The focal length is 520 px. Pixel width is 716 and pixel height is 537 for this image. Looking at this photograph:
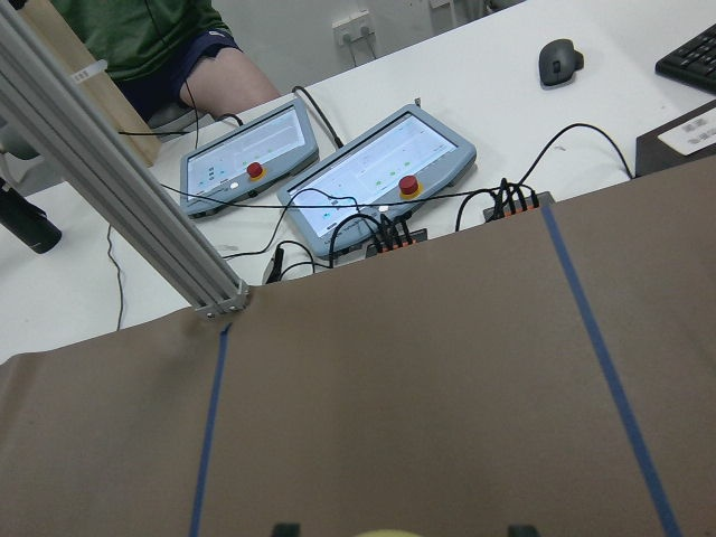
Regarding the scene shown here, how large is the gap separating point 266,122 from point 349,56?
1.476m

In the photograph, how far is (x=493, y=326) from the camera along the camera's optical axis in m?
0.507

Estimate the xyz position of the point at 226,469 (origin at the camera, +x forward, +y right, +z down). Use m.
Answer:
(0.515, -0.132, 0.202)

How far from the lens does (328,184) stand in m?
0.878

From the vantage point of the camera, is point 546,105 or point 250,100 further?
point 250,100

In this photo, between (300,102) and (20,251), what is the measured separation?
0.750 metres

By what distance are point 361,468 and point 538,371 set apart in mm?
180

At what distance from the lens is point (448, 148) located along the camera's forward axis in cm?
82.0

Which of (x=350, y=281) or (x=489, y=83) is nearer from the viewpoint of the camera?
(x=350, y=281)

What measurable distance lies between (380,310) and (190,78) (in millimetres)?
1090

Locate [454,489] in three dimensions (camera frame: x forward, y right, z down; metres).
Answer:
(0.424, 0.078, 0.183)

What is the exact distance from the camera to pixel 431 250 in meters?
0.599

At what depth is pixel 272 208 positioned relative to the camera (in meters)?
0.944

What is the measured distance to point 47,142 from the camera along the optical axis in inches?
17.98

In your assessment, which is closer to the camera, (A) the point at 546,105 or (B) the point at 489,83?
(A) the point at 546,105

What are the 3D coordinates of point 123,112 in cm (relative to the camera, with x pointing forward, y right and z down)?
(118.7, -54.1, -35.5)

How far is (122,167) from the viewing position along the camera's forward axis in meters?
0.481

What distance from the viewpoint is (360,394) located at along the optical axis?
51.3 centimetres

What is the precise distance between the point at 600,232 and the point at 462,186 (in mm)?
296

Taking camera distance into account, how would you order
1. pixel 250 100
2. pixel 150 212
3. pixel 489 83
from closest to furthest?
1. pixel 150 212
2. pixel 489 83
3. pixel 250 100

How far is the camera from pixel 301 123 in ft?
3.380

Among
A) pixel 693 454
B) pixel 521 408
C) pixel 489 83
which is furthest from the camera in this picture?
pixel 489 83

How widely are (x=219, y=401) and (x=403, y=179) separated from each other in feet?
1.341
